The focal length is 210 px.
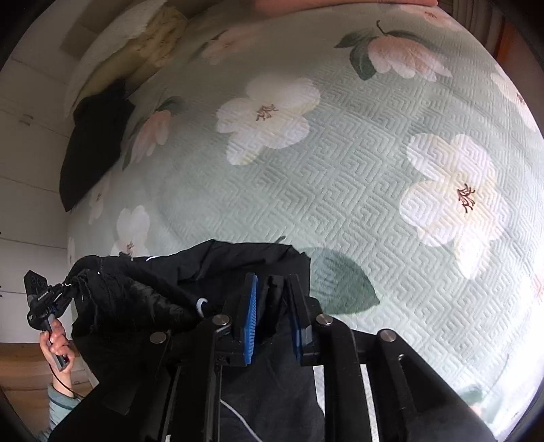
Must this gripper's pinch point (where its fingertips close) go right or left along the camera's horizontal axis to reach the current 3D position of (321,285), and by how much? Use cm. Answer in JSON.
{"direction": "right", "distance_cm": 6.1}

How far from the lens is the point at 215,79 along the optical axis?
36.1cm

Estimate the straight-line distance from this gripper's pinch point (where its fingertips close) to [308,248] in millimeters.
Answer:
125

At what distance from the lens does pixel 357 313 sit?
21.3 centimetres

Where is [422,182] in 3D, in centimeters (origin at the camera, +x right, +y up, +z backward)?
(19.0, 5.5, -20.3)

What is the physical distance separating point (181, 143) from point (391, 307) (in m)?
0.43

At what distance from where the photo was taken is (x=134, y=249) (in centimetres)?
37.0

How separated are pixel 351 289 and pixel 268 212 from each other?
0.463 feet

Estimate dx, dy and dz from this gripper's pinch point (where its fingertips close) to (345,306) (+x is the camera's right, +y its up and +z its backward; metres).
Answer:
(0.088, -0.057, -0.091)

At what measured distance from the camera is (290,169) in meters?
0.27

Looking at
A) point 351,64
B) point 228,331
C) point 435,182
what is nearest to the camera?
point 228,331

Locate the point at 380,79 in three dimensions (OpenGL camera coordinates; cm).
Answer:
(17.6, 23.2, -23.4)

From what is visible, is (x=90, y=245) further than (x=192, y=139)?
Yes

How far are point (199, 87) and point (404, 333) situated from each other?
0.58m

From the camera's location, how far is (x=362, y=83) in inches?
9.61

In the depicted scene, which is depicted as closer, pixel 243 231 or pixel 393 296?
pixel 393 296

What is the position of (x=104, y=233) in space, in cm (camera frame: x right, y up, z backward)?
(-44.5, -1.9, -43.5)

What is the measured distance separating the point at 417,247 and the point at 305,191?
154 millimetres

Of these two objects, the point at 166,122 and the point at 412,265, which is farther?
the point at 166,122

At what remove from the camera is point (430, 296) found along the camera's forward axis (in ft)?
0.60

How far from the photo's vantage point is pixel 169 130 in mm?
382

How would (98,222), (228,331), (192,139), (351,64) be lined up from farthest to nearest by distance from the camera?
1. (98,222)
2. (192,139)
3. (351,64)
4. (228,331)

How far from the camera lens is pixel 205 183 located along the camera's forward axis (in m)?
0.32

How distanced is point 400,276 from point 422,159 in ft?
0.49

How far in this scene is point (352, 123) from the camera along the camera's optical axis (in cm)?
24.5

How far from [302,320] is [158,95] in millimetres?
644

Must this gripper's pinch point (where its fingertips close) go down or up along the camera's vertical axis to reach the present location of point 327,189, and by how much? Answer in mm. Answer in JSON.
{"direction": "up", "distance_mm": 82}
